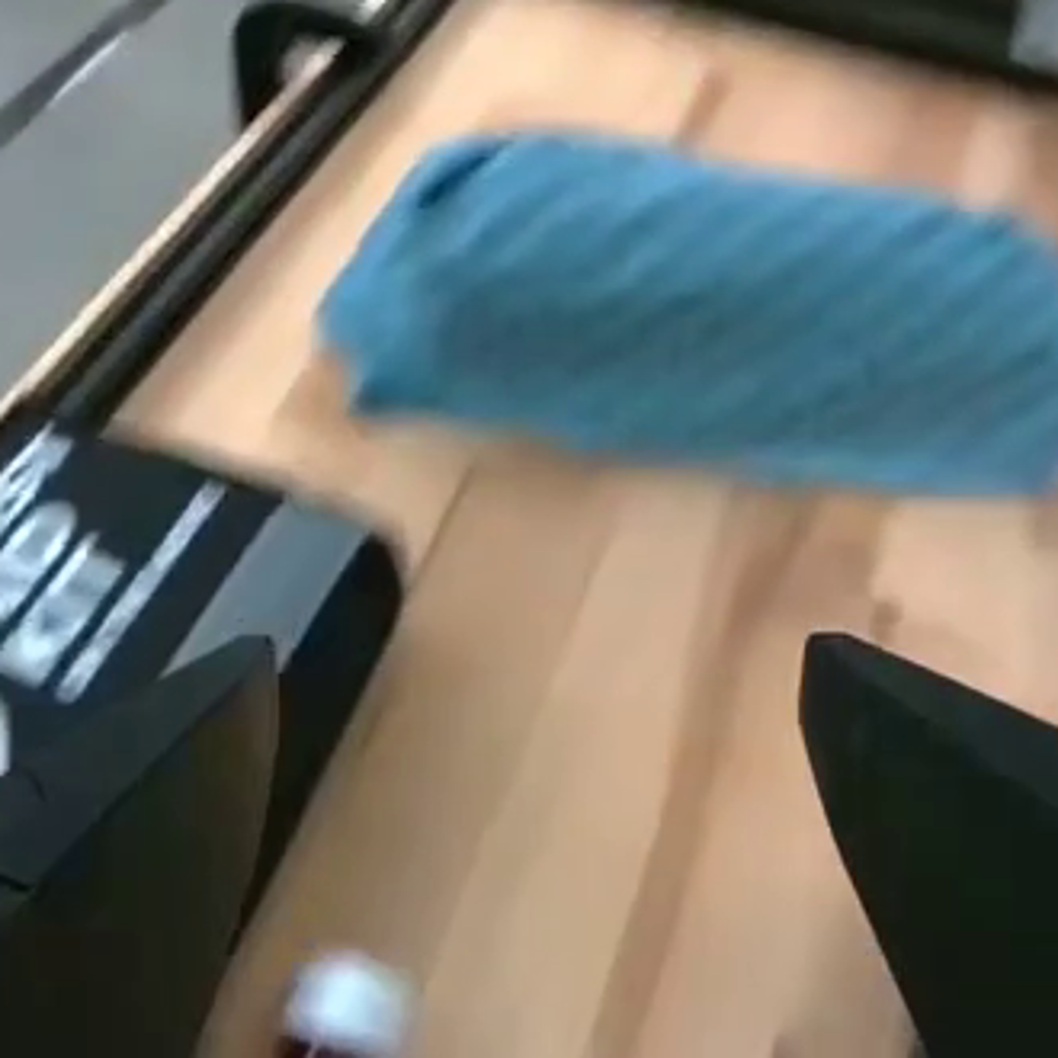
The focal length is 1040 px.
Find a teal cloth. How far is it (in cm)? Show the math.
Pixel: (620, 299)
Edges: (709, 467), (762, 170)
Size in the image = sqrt((762 - 709)**2 + (467 - 170)**2) = 302 px
Real size ~ 10.4 cm
Distance from the camera = focal length * real size / size in the image = 1040 * 10.4 / 302 = 35.8 cm
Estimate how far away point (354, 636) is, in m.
0.289
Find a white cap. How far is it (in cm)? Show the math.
Pixel: (351, 1005)
Edges: (293, 991), (409, 1014)
Size in the image = sqrt((409 - 293)**2 + (1014 - 991)**2) = 118 px
Real size ~ 2.9 cm
Distance from the camera = focal length * real size / size in the image = 1040 * 2.9 / 118 = 25.6 cm
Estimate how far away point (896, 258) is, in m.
0.347
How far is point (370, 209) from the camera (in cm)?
45.6
